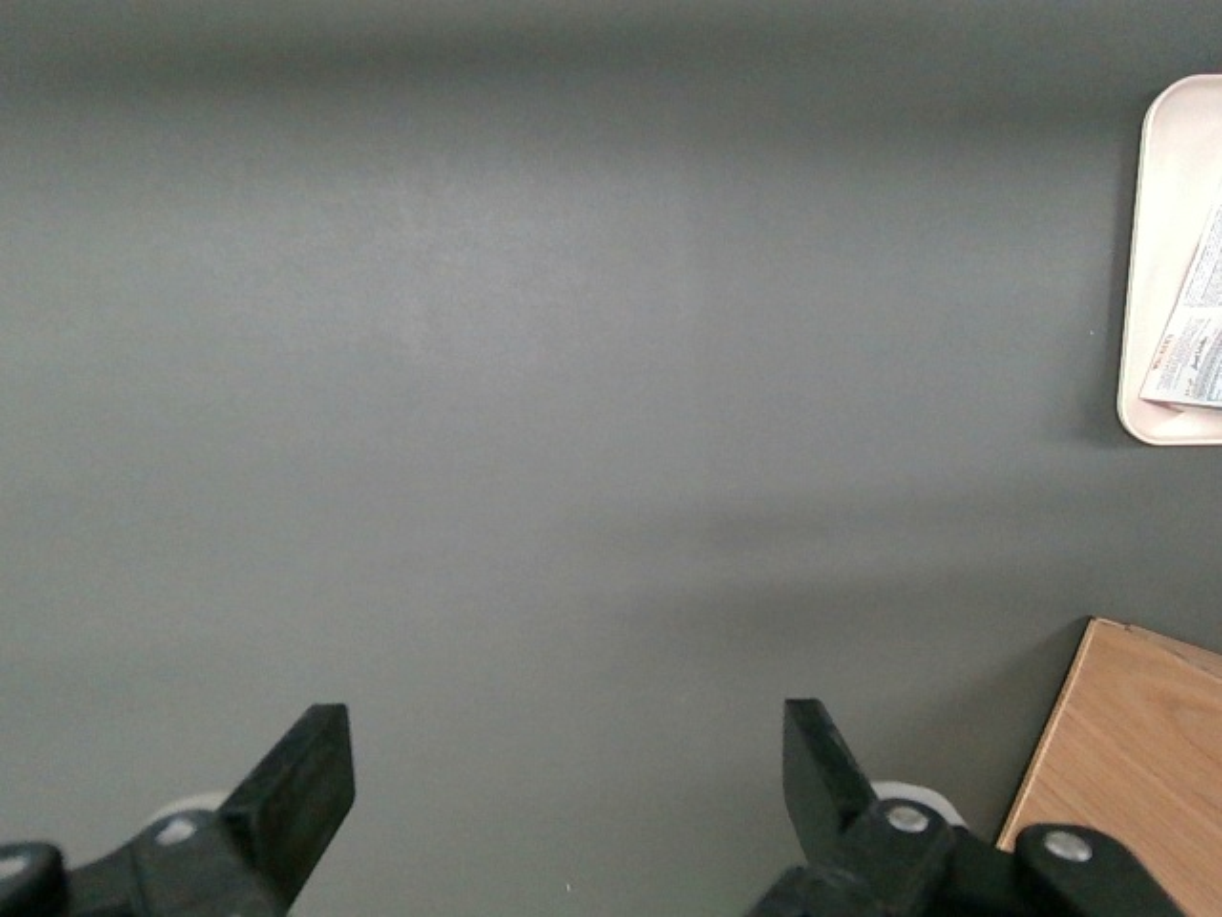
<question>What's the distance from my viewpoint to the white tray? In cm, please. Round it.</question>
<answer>53</answer>
